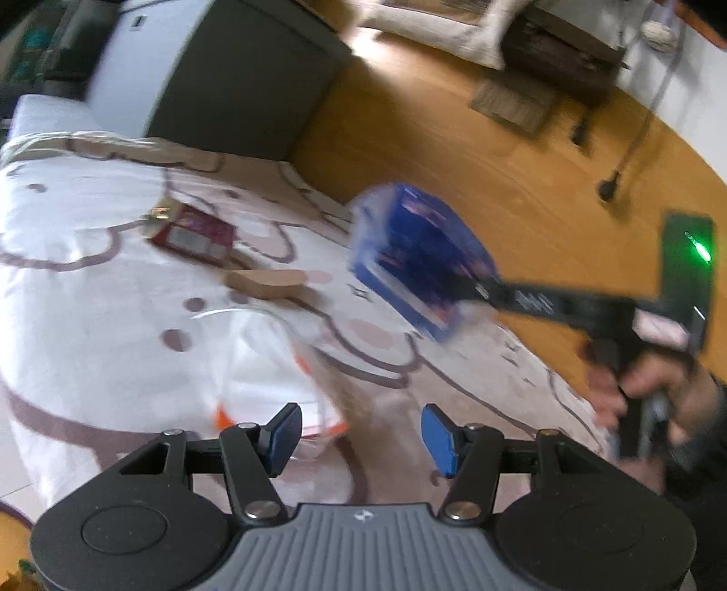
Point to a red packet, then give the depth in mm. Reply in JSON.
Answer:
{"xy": [191, 232], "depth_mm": 256}

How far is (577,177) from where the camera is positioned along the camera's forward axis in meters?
0.442

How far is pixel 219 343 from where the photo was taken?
0.199 meters

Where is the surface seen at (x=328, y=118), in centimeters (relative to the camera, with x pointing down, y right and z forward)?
(-45.5, -7.2, 62.5)

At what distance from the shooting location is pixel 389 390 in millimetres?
269

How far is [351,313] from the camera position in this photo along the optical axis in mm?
345

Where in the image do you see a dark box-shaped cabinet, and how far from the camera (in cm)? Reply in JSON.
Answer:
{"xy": [245, 77], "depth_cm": 44.0}

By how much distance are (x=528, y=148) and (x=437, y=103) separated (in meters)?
0.190

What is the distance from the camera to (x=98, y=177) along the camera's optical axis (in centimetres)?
27.8

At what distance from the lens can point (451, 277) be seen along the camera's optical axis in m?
0.230

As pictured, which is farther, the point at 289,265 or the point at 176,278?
the point at 289,265

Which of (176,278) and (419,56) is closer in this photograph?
(176,278)

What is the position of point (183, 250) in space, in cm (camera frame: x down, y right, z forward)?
(-7.0, -15.4, 25.8)

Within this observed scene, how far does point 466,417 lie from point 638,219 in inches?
18.21

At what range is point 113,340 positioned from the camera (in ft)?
0.510

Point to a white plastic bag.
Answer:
[268, 368]

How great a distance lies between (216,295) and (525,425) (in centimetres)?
34.4

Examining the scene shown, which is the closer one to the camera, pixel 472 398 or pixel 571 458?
pixel 571 458

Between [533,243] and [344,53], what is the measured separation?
0.546 meters

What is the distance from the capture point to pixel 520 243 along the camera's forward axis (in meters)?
0.520
